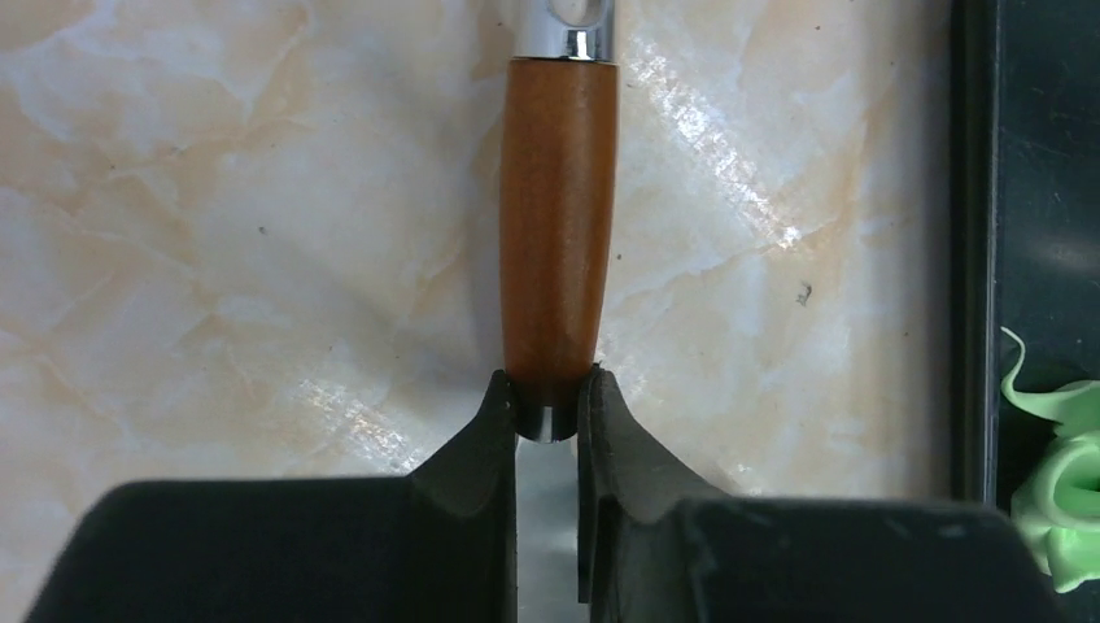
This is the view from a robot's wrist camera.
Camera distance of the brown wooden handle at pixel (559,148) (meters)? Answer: 0.114 m
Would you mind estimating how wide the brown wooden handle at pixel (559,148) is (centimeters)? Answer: 2.4 cm
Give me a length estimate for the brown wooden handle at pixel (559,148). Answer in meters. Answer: 0.078 m
